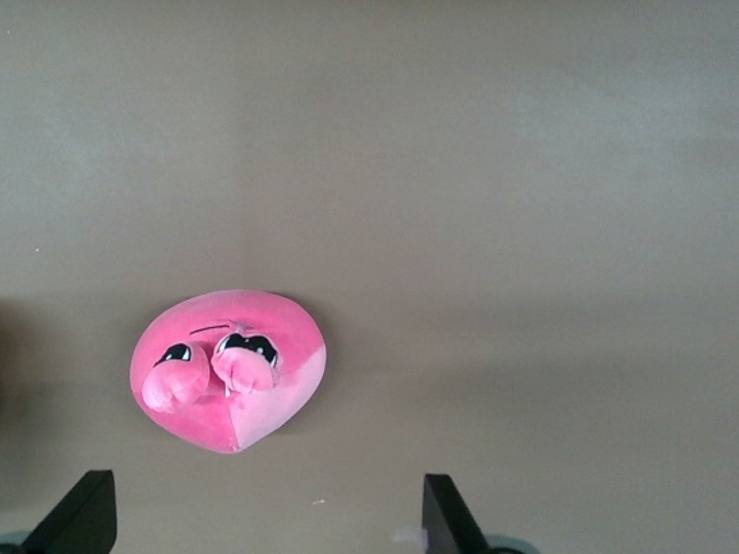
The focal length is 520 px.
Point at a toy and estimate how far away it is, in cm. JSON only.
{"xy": [227, 365], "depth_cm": 39.7}
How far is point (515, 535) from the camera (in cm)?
61.9
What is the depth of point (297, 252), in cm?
56.3
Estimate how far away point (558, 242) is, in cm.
56.1
